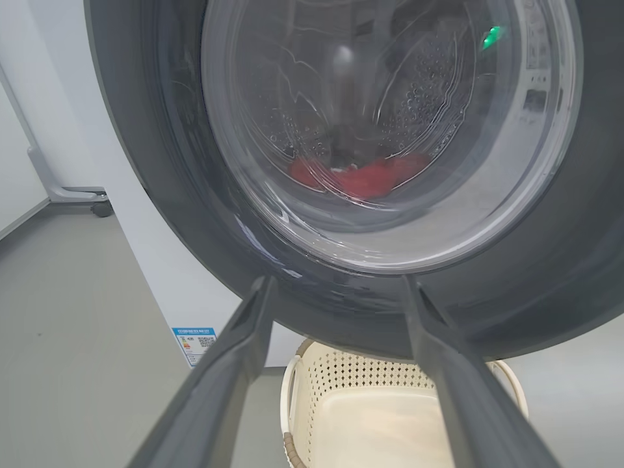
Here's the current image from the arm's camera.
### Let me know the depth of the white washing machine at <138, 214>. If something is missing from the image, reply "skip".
36.5 cm

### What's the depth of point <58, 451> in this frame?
45.6 cm

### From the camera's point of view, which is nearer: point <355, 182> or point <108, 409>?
Point <355, 182>

